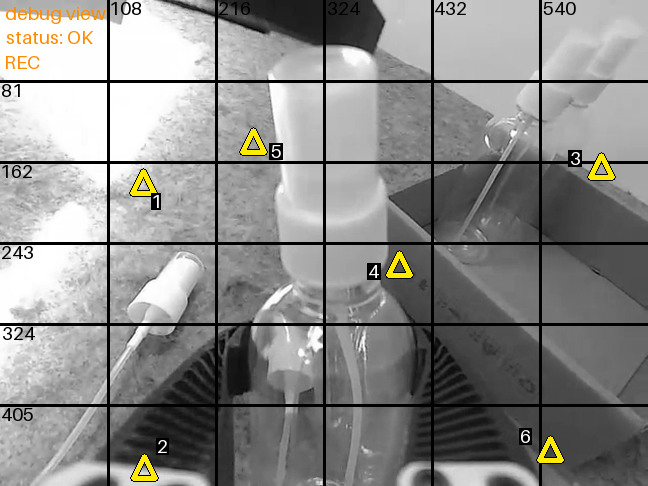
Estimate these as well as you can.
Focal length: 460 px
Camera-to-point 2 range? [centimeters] 7.6
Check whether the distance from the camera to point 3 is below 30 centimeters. No
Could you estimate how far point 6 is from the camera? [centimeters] 22.4
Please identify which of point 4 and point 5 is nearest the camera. point 4
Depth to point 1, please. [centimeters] 30.3
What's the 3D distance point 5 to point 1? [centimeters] 9.2
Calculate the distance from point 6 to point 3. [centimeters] 33.9
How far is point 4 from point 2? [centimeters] 19.8
